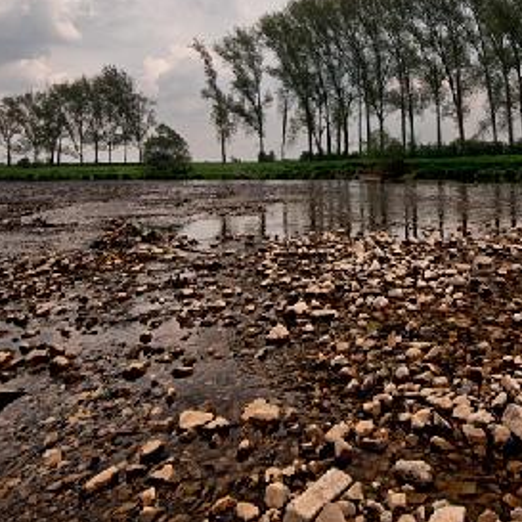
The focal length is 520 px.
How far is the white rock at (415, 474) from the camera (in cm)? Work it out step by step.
Endpoints: (393, 470), (433, 473)
True size ~ 34.4 cm
Apparent size = sqrt((433 - 393)**2 + (473 - 470)**2) = 40 px
Depth = focal length * true size / apparent size = 520 * 34.4 / 40 = 447.2 cm
